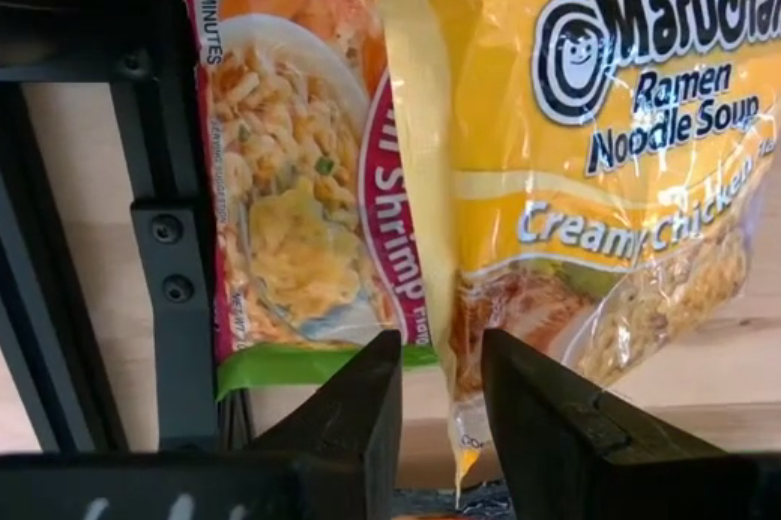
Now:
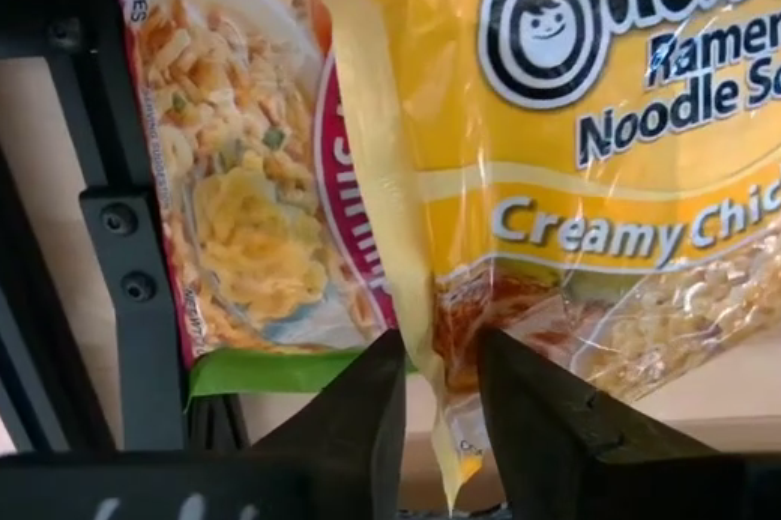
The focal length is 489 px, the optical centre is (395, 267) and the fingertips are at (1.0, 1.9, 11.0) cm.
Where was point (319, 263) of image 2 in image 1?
[354, 271]
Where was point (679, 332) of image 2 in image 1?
[640, 324]
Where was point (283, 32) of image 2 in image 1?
[338, 77]
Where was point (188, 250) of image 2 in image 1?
[239, 258]
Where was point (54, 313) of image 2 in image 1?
[80, 309]
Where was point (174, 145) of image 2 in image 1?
[237, 169]
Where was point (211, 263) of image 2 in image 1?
[259, 270]
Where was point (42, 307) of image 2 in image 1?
[72, 303]
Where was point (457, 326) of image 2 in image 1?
[475, 322]
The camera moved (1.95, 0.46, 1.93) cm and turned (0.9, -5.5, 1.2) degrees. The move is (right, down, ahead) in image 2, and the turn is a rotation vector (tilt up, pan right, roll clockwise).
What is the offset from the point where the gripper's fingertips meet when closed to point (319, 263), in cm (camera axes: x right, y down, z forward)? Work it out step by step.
Same point in image 1: (354, 271)
Lens distortion: small
Corrected for the turn = (354, 271) rotated by (-0.9, 5.5, -1.2) degrees = (401, 279)
Disparity in x = 401 - 319 = 82 px
Pixels from centre = 401 - 395 = 6 px
Depth = (focal length · move right - pixels from centre · move ahead) / disparity = (489 · 1.95 - 6 · 1.93) / 82 = (953.55 - 11.58) / 82 = 941.97 / 82 = 11.5 cm
Right of the camera = (x - centre x) · depth / focal length = (319 - 395) · 11.5 / 489 = -1.8 cm
Down from the camera = (y - centre y) · depth / focal length = (263 - 267) · 11.5 / 489 = -0.1 cm
From the fingertips = (right, down, depth) - fingertips = (-1.8, -0.1, 11.5) - (1.0, 1.9, 11.0) = (-2.8, -2.0, 0.5) cm
Between the fingers? maybe
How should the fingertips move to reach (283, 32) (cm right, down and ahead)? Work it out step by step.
Same point in image 1: (338, 77)
Lens distortion: small
Corrected for the turn = (338, 77) rotated by (-0.9, 5.5, -1.2) degrees = (382, 88)
Disparity in x = 382 - 283 = 99 px
Pixels from centre = 382 - 395 = -13 px
Depth = (focal length · move right - pixels from centre · move ahead) / disparity = (489 · 1.95 - (-13) · 1.93) / 99 = (953.55 - (-25.09)) / 99 = 978.64 / 99 = 9.9 cm
Right of the camera = (x - centre x) · depth / focal length = (283 - 395) · 9.9 / 489 = -2.3 cm
Down from the camera = (y - centre y) · depth / focal length = (32 - 267) · 9.9 / 489 = -4.8 cm
From the fingertips = (right, down, depth) - fingertips = (-2.3, -4.8, 9.9) - (1.0, 1.9, 11.0) = (-3.3, -6.7, -1.1) cm
Between the fingers? no
